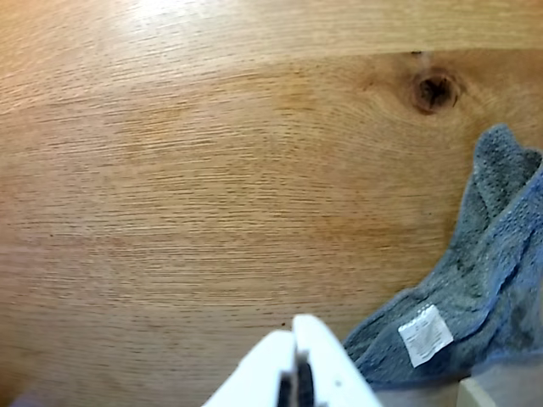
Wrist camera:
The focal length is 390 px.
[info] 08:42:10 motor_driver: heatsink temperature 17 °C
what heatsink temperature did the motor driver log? the motor driver logged a heatsink temperature of 17 °c.
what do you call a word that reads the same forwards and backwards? it's called a palindrome, like 'level'.
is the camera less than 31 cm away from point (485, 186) yes
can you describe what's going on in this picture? the camera is looking down at a wooden surface with visible grain. a crumpled grey-blue cloth with a white tag lies on the right side, and the white tips of a gripper poke in from the bottom. most of the surface is bare.
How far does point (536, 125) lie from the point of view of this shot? ~16.3 cm
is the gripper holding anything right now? no, it doesn't look like the gripper is holding anything.
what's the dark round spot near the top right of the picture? a knot in the wood
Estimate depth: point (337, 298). ~17.9 cm
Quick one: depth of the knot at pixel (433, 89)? ~17.4 cm
